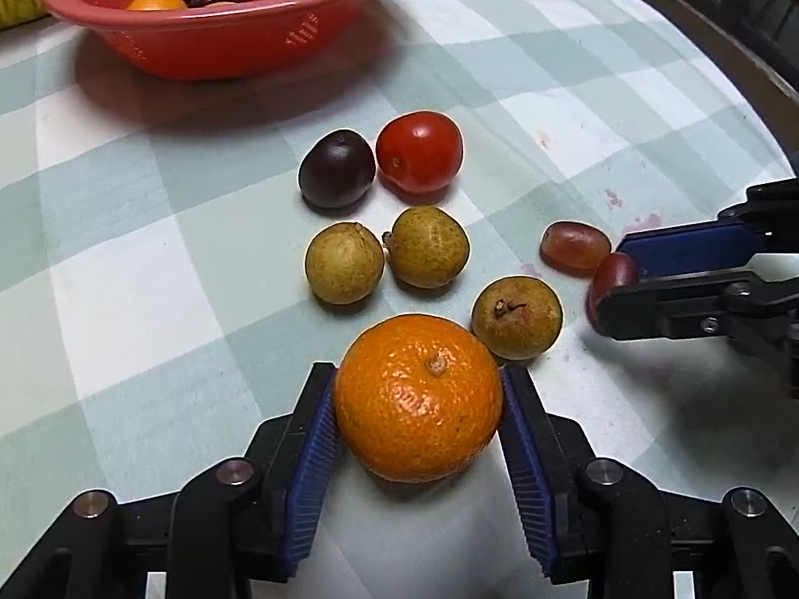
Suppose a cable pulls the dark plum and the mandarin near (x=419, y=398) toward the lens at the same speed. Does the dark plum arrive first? no
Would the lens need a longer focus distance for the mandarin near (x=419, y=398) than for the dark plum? no
